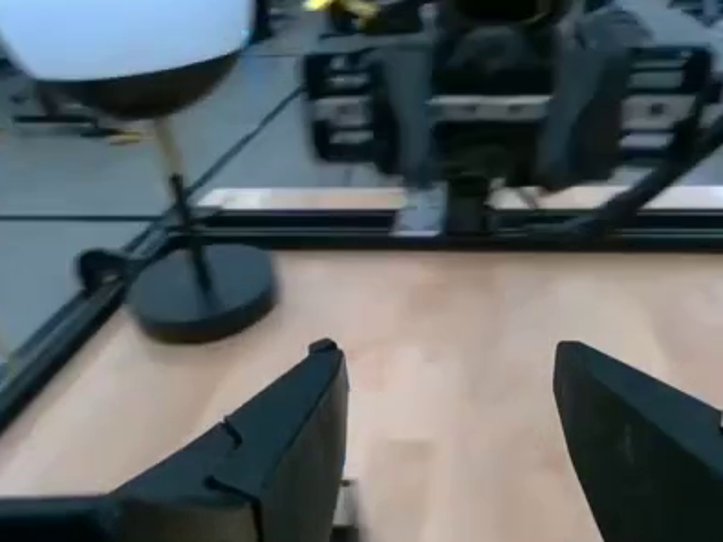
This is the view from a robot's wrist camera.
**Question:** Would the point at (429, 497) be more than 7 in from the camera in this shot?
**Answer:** yes

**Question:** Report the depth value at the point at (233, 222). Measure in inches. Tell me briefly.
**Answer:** Along the camera's viewing axis, the point at (233, 222) is 30.2 in out.

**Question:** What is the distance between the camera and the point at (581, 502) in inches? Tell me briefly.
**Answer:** The z-distance from the camera to the point at (581, 502) is 14.9 in.

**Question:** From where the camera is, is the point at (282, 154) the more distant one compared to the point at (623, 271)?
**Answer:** yes

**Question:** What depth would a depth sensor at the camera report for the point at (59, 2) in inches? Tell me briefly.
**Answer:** From the lens, the point at (59, 2) is about 16.5 in away.

